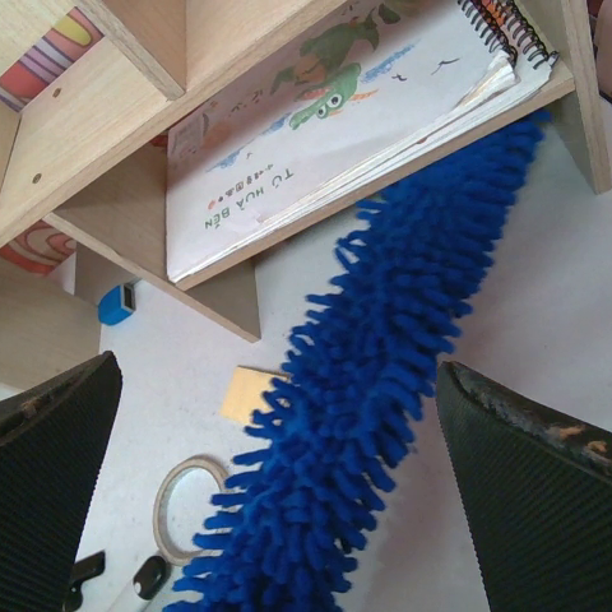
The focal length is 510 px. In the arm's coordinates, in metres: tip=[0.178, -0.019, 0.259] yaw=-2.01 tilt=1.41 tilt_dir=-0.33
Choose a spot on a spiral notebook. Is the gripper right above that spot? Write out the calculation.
Spiral notebook: pixel (388, 79)
Spot straight below the gripper: (490, 493)
Offset right in the image ≈ 0.011 m (measured in the arm's xy plane; from this camera angle, the point appears left of the landing spot)
Offset up in the image ≈ 0.252 m
Image right, in the arm's axes = (cos(yaw), sin(yaw)) = (cos(-2.01), sin(-2.01)) = (-0.425, -0.905)
Image up, in the arm's axes = (-sin(yaw), cos(yaw)) = (0.905, -0.425)
Move = offset right * image right + offset up * image up = 0.011 * (-0.425, -0.905) + 0.252 * (0.905, -0.425) = (0.223, -0.117) m
New position = tip + move = (0.178, -0.019) + (0.223, -0.117) = (0.401, -0.136) m
Length of the move = sqrt(0.223^2 + (-0.117)^2) = 0.252 m
Lined up (within 0.02 m)? 0.252 >= 0.02, so no
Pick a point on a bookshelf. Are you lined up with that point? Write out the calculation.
Bookshelf: pixel (70, 162)
Spot straight below the gripper: (490, 493)
Offset right in the image ≈ -0.168 m
Offset up in the image ≈ 0.179 m
Image right, in the arm's axes = (cos(yaw), sin(yaw)) = (cos(-2.01), sin(-2.01)) = (-0.425, -0.905)
Image up, in the arm's axes = (-sin(yaw), cos(yaw)) = (0.905, -0.425)
Move = offset right * image right + offset up * image up = -0.168 * (-0.425, -0.905) + 0.179 * (0.905, -0.425) = (0.233, 0.076) m
New position = tip + move = (0.178, -0.019) + (0.233, 0.076) = (0.411, 0.057) m
Length of the move = sqrt(0.233^2 + 0.076^2) = 0.245 m
Lined up (within 0.02 m)? 0.245 >= 0.02, so no
